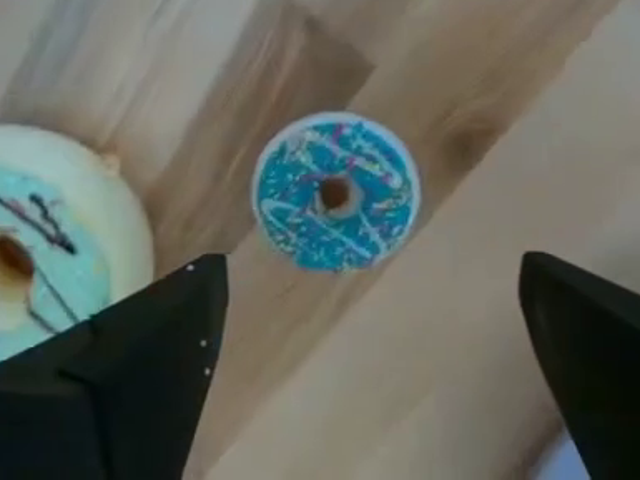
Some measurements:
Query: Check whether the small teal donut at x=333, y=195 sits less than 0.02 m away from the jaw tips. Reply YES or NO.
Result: NO
